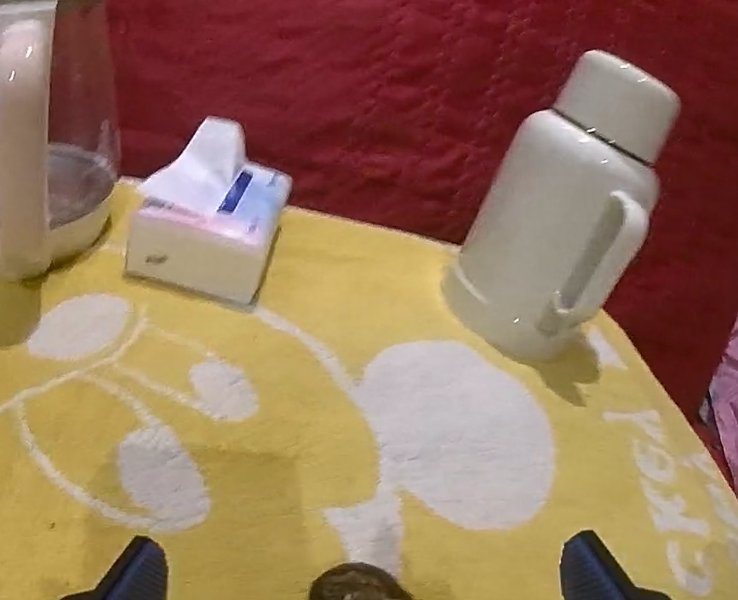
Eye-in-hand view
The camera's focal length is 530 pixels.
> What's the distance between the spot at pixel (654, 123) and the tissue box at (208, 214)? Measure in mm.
Roughly 319 mm.
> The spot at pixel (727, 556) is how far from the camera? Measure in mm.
Roughly 284 mm.
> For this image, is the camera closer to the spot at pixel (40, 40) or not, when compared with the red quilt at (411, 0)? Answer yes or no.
Yes.
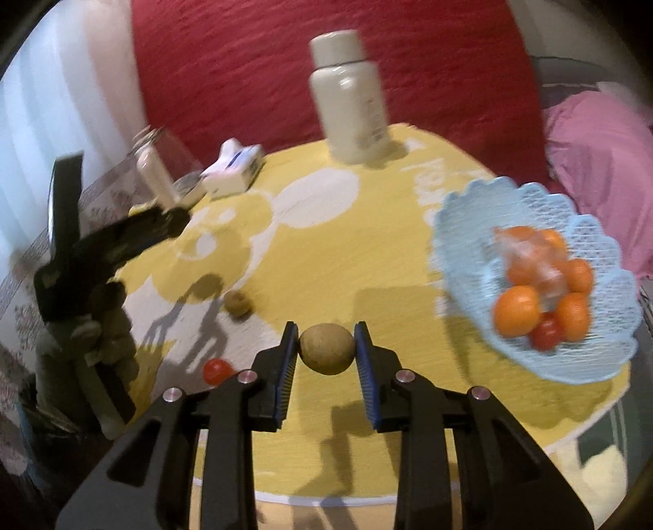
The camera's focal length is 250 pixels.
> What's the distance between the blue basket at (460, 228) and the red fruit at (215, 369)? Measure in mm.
Roughly 238 mm.
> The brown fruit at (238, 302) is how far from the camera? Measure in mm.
Roughly 229 mm.
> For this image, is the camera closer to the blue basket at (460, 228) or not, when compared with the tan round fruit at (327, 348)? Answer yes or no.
No.
